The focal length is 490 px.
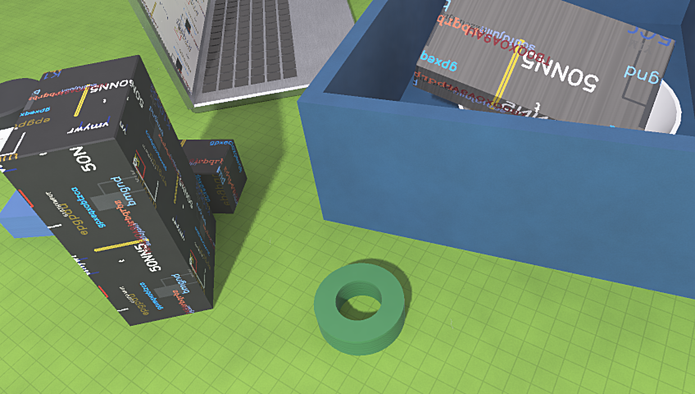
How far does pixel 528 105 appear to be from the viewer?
0.374 metres

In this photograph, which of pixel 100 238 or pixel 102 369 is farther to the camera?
pixel 102 369

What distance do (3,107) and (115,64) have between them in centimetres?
18.9

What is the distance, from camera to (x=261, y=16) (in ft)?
2.253

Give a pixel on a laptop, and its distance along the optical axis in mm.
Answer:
(243,46), 630 mm

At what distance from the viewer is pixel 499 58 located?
38.4 centimetres

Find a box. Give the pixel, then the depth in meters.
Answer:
(543, 62), 0.381 meters

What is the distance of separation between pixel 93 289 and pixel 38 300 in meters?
0.043

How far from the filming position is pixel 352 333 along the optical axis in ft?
1.035

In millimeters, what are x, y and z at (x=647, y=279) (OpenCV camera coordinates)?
(202, 55, 328)

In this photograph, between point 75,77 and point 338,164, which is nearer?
point 75,77

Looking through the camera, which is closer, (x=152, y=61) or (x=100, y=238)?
(x=100, y=238)

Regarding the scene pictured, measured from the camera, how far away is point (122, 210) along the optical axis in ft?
0.932

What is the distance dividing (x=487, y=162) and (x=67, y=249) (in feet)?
0.869

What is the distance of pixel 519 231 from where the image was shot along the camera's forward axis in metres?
0.340

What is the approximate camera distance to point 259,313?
357mm

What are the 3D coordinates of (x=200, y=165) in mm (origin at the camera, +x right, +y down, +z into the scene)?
(-123, -26, 408)

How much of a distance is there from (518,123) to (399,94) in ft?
0.794

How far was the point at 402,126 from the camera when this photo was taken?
0.313 metres
